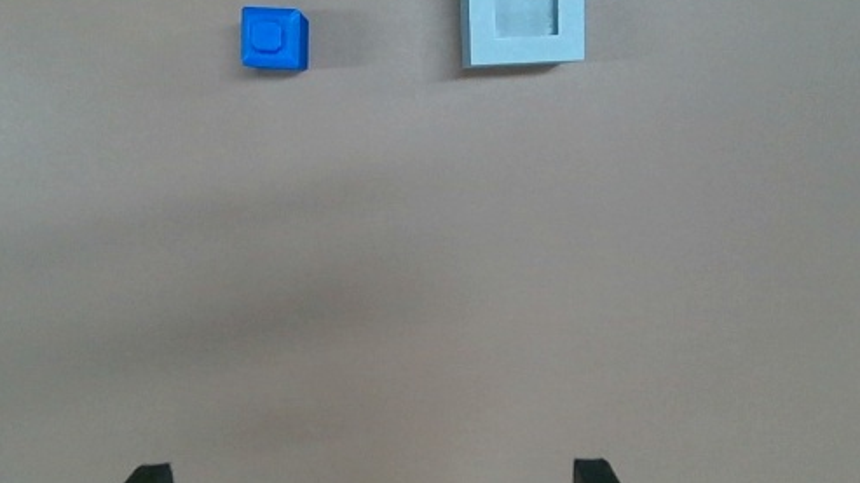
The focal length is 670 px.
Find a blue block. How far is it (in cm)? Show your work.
Position in the image: (273, 32)
Opposite edges: (241, 39), (307, 39)
Size in pixels = 307 - 241 = 66 px
Physical size ~ 5.2 cm
Distance = focal length * physical size / size in pixels = 670 * 5.2 / 66 = 52.8 cm
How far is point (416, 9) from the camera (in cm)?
59.5
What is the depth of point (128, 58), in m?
0.596
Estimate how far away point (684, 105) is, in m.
0.618
